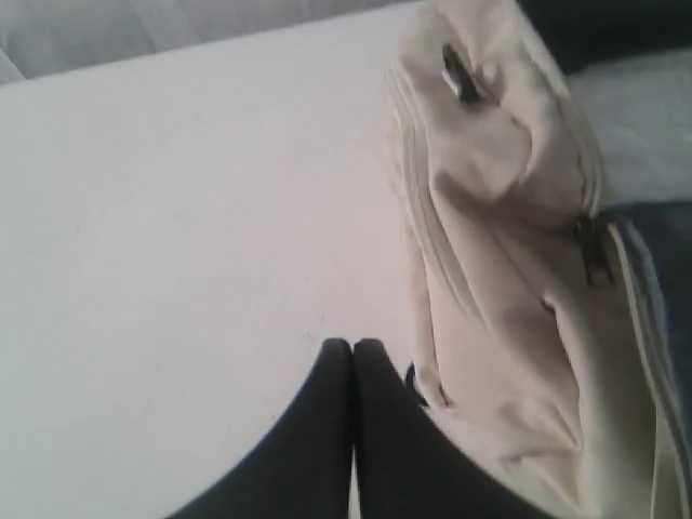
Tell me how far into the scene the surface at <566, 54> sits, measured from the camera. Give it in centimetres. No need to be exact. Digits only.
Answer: 40
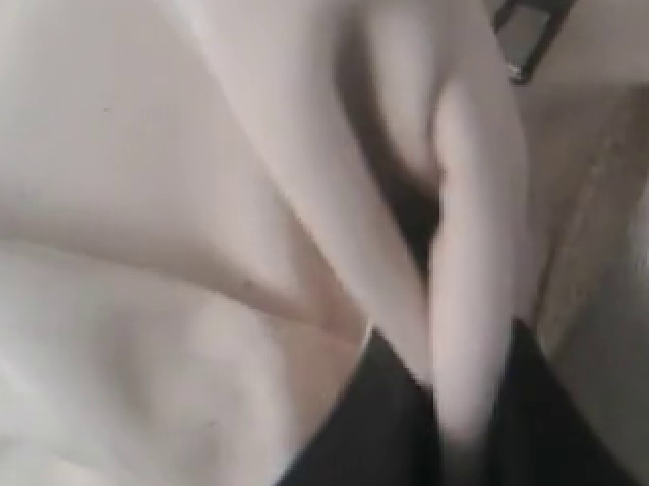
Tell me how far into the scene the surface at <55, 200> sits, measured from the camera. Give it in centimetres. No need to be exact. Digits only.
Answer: 15
